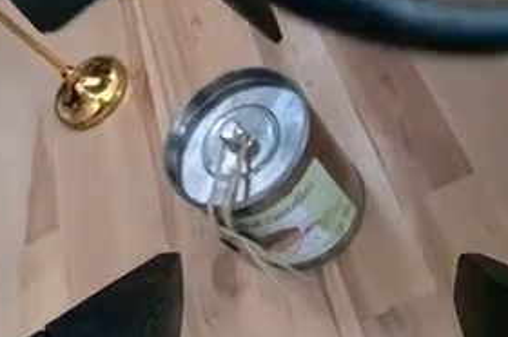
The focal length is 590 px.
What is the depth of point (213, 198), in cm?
26.2
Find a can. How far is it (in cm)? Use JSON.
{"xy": [249, 134], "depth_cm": 27.1}
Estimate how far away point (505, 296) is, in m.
0.088
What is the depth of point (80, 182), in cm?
43.3
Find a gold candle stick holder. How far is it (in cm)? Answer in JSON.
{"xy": [91, 91], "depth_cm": 46.1}
